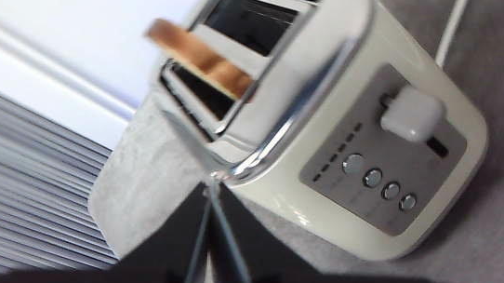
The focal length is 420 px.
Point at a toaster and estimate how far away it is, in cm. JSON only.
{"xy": [351, 137], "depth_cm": 24.2}
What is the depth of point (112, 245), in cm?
71.1
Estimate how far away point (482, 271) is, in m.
0.286
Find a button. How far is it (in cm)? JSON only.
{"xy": [352, 165], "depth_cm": 25.0}
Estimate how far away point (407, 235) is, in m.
0.295
